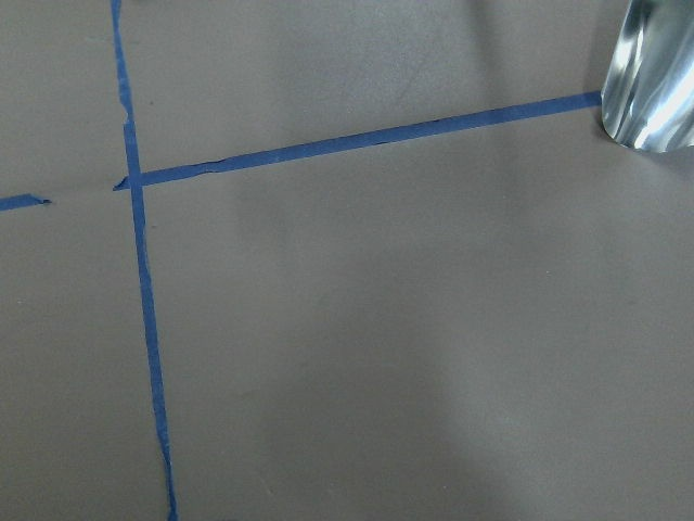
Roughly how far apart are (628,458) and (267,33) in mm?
388

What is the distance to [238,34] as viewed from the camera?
374 millimetres

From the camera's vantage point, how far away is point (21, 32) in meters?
0.402

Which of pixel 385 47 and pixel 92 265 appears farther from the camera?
pixel 92 265

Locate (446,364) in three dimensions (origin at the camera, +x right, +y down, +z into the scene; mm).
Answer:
(68, 73, 347)

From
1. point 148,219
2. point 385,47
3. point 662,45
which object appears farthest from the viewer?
point 148,219

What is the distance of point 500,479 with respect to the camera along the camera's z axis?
0.340m

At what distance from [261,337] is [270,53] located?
20.9 cm

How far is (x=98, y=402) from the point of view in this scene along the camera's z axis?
15.21 inches

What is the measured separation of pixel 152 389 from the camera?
0.380 meters

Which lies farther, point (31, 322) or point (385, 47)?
point (31, 322)

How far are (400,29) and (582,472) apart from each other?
0.328m

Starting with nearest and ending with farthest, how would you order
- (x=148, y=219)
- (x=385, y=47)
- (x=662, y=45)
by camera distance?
(x=662, y=45)
(x=385, y=47)
(x=148, y=219)

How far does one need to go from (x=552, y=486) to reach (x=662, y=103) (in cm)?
25.8

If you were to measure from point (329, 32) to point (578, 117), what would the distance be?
18.4cm

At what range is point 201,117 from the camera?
14.85 inches

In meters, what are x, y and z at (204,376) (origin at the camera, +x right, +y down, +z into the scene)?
(-0.107, 0.087, 0.374)

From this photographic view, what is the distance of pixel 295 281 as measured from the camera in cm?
36.4

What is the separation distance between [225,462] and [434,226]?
0.231m

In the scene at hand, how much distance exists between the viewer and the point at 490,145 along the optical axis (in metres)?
0.345

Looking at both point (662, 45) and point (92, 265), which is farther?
point (92, 265)

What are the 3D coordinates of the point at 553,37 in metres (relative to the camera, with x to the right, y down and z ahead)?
(0.139, -0.150, 0.340)

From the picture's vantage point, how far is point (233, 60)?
374 millimetres
